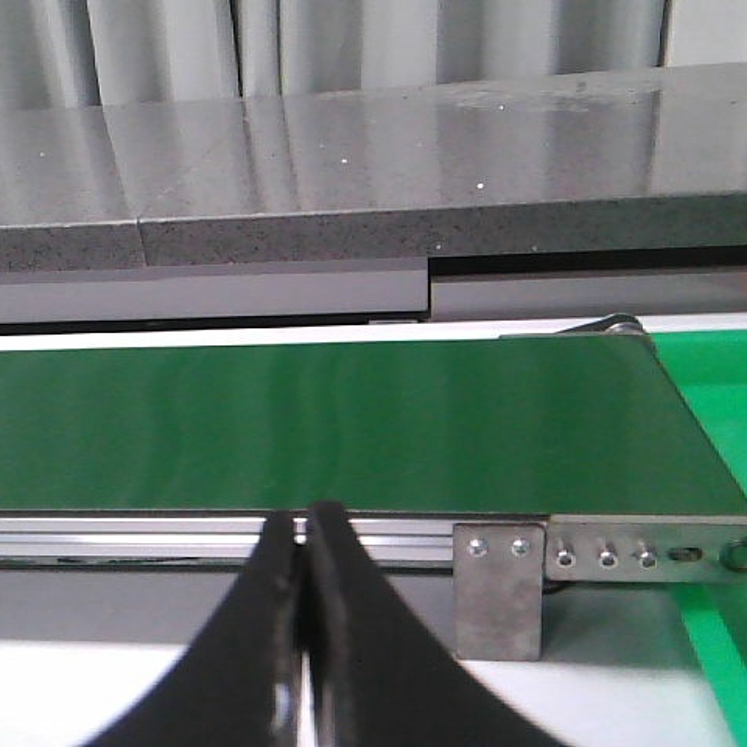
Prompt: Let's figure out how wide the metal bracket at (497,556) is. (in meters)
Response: approx. 0.033 m

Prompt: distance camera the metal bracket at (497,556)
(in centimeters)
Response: approx. 29.3 cm

